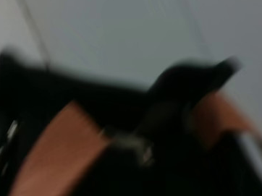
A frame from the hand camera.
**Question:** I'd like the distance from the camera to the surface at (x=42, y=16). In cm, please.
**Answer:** The surface at (x=42, y=16) sits about 81.9 cm away.

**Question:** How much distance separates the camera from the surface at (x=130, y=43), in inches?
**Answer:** I'd say 26.2 in.

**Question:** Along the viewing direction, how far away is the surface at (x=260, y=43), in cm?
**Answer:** The camera is 51.3 cm from the surface at (x=260, y=43).

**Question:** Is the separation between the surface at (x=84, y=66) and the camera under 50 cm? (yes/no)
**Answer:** No

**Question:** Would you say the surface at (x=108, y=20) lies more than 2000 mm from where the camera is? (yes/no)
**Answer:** No

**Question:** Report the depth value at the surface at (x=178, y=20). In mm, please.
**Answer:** It's 589 mm away.

